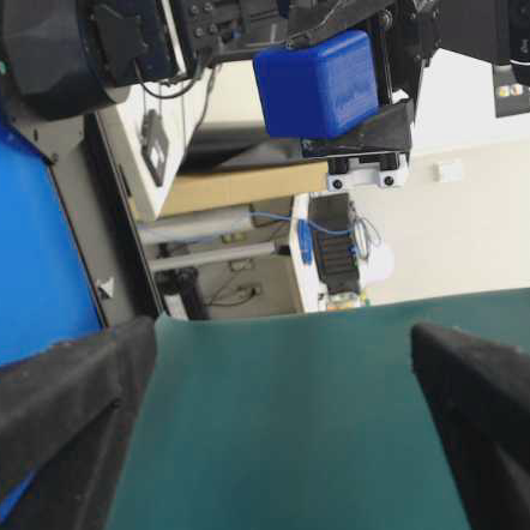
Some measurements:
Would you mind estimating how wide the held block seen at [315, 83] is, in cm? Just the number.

5.3

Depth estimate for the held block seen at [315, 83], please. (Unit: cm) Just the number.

32.1

